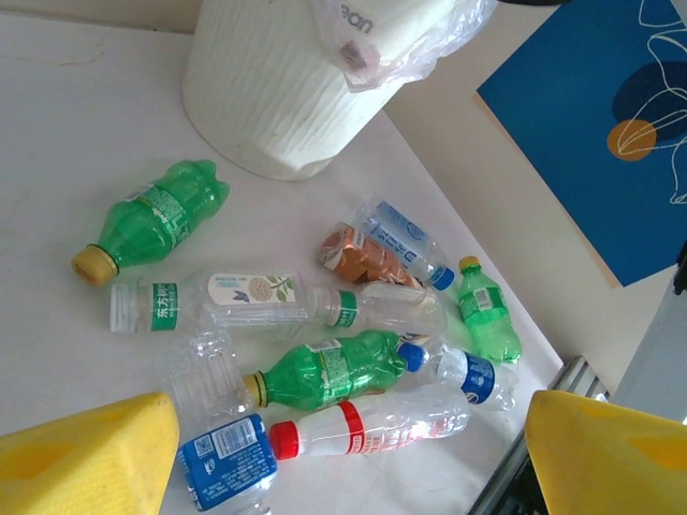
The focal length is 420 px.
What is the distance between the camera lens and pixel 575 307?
28.82 inches

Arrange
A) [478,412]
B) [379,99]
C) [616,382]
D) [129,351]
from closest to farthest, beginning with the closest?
[129,351] → [379,99] → [478,412] → [616,382]

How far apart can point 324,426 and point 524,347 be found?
1.368 ft

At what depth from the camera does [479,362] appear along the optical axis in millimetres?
492

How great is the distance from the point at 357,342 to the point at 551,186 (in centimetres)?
49.6

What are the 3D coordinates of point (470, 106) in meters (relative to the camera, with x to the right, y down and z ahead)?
(0.231, -0.274, 0.767)

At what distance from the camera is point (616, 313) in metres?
0.692

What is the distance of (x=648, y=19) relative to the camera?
22.69 inches

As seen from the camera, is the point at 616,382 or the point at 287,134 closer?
the point at 287,134

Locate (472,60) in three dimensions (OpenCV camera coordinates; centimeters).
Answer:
(22.8, -34.8, 74.4)

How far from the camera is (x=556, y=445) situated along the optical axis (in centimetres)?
8.1

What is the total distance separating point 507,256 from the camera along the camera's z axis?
79.3cm

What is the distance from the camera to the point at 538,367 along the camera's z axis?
653 millimetres

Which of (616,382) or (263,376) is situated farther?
(616,382)

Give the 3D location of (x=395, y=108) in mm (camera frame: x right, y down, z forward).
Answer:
(106, -306, 871)

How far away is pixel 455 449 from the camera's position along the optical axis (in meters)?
0.482

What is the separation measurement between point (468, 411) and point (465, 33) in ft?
1.197

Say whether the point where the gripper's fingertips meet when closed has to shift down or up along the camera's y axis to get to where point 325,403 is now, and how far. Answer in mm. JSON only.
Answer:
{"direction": "down", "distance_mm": 97}

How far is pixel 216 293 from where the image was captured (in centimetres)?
35.2

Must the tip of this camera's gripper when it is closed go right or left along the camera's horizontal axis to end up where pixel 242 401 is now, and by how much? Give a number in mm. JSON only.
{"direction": "left", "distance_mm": 82}

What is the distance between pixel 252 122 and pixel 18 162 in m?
0.219

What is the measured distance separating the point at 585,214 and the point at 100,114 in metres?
0.702

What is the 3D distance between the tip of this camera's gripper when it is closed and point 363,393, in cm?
32.5

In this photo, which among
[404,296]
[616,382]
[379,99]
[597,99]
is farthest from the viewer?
[616,382]

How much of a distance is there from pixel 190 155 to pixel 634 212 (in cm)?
64.4

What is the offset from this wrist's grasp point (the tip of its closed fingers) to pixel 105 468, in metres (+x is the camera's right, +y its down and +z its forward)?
(-0.040, 0.000, -0.025)

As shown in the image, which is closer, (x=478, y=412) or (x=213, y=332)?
(x=213, y=332)
